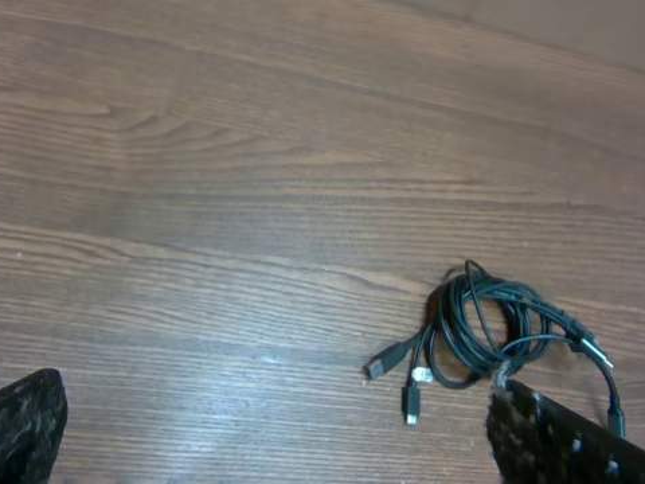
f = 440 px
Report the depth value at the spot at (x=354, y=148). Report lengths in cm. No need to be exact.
44 centimeters
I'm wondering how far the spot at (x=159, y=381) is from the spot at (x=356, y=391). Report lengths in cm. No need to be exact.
15 centimeters
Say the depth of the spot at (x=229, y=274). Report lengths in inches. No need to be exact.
13 inches
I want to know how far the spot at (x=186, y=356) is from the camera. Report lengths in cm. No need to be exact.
30 centimeters
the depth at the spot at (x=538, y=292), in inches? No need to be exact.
17 inches
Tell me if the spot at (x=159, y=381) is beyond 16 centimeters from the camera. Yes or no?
Yes
